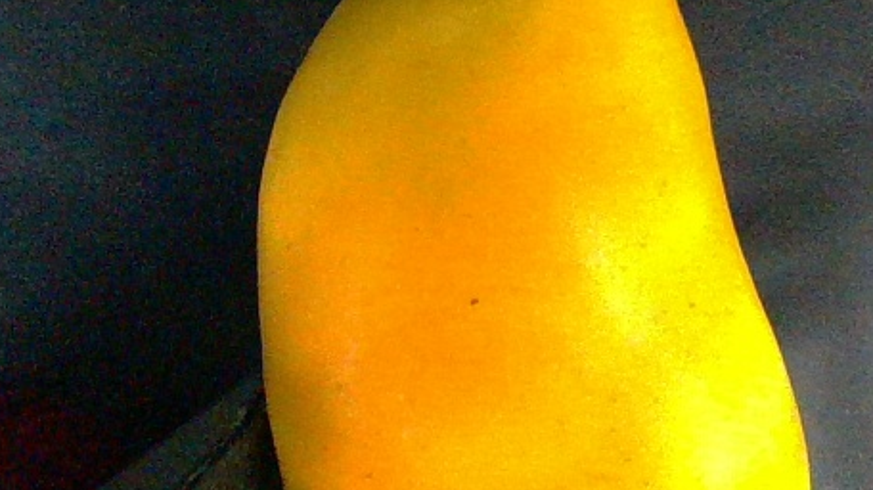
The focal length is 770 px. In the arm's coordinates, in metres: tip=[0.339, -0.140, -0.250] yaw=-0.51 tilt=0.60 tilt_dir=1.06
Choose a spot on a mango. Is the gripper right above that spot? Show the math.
Mango: at (525, 311)
Going straight down, the gripper lands at: (585, 376)
Error right in the image ≈ -0.008 m
Error up in the image ≈ 0.010 m
Image right, in the arm's axes = (cos(yaw), sin(yaw)) = (cos(-0.51), sin(-0.51)) = (0.873, -0.488)
Image up, in the arm's axes = (-sin(yaw), cos(yaw)) = (0.488, 0.873)
Move = error right * image right + error up * image up = -0.008 * (0.873, -0.488) + 0.010 * (0.488, 0.873) = (-0.002, 0.013) m
Goal = tip + move = (0.339, -0.140) + (-0.002, 0.013) = (0.337, -0.127) m
Distance to move = sqrt((-0.002)^2 + 0.013^2) = 0.013 m
Lined up (within 0.02 m)? 0.013 < 0.02, so yes
